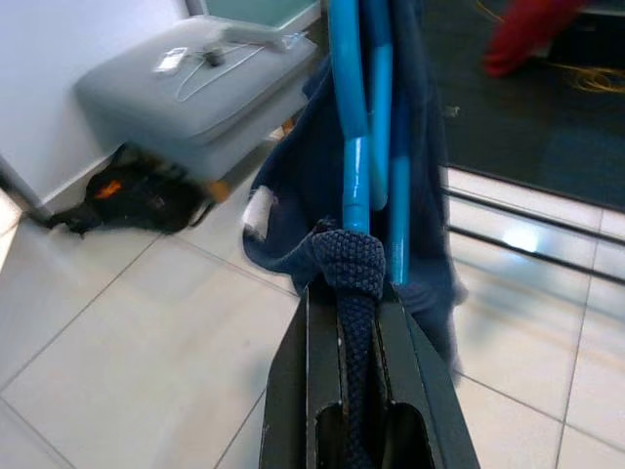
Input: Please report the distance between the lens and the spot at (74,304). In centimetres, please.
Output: Approximately 96.1cm.
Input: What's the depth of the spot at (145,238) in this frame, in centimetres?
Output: Estimated at 106.5cm.
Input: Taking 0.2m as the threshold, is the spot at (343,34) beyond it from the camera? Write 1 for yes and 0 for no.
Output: 0
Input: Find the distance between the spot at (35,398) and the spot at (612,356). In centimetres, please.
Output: Roughly 118.0cm in a straight line.
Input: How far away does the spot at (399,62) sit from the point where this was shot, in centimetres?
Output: Somewhere near 14.3cm.
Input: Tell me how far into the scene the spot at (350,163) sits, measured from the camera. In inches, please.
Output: Roughly 4.4in.
